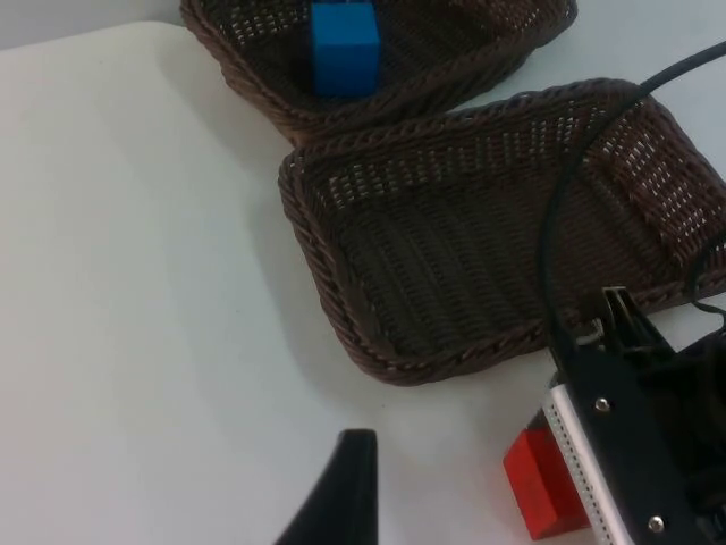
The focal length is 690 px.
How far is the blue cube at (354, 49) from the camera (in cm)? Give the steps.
Physical size ≈ 5.2 cm
Edge pixels: (312, 49), (379, 49)
Size in the image = 379 - 312 = 67 px
Depth = focal length · physical size / size in the image = 690 · 5.2 / 67 = 53.6 cm
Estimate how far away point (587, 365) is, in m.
0.308
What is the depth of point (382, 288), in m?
0.473
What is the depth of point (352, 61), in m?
0.546
